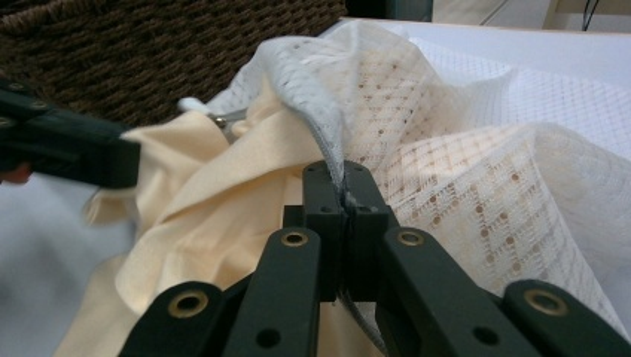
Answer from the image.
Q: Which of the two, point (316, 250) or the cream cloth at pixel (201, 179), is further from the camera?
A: The cream cloth at pixel (201, 179).
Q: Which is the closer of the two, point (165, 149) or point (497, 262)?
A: Point (497, 262).
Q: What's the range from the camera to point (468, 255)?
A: 11.6 centimetres.
